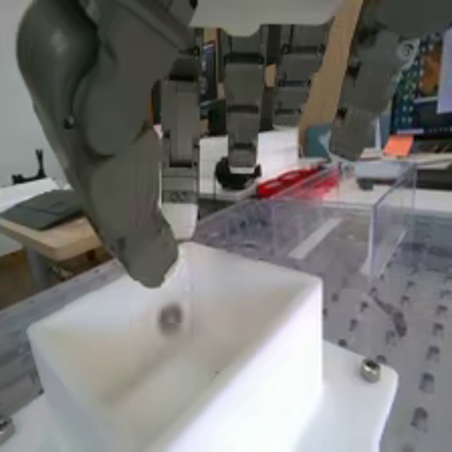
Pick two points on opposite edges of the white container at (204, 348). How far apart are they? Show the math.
True size ≈ 14.3 cm
Opposite edges: (33, 348), (321, 348)
Size in pixels = 321 − 33 = 288 px
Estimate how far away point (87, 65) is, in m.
0.060
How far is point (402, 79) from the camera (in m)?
0.950
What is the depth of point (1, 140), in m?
2.392
